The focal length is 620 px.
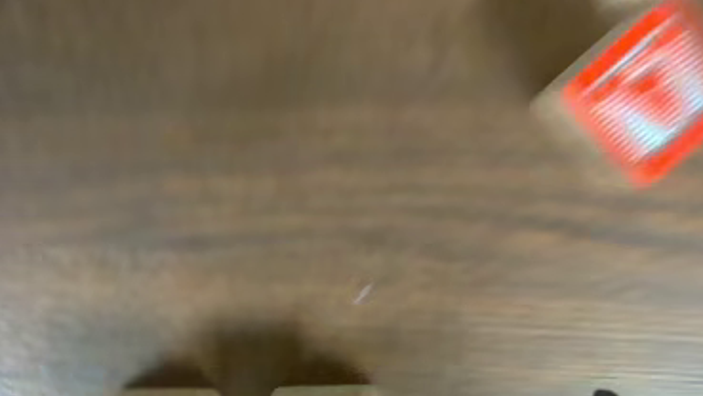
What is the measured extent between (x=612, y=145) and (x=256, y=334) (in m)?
0.110

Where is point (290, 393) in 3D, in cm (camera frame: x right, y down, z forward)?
(-1.7, 5.5, 17.6)

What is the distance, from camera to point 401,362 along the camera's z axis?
17.7 cm

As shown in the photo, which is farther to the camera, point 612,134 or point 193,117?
point 193,117

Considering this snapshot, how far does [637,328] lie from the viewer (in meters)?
0.171

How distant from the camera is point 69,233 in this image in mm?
183

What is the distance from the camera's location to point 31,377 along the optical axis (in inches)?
7.35

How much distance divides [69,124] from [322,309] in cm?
8.8

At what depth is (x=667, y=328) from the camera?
0.170m

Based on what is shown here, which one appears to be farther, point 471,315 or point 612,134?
point 471,315

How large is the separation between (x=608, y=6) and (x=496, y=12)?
3.1 cm

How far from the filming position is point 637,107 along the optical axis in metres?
0.137

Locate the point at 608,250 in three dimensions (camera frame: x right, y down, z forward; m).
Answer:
(0.073, 0.015, 0.170)

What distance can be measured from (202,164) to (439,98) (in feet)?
0.225

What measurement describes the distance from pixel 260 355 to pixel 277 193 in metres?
0.047

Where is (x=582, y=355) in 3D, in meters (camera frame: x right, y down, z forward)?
(0.067, 0.046, 0.173)

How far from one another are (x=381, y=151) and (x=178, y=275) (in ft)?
0.223

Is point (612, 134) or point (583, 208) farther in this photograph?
point (583, 208)

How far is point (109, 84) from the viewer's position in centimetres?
17.9

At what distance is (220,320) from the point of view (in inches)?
7.12

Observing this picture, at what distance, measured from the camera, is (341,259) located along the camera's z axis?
177 millimetres
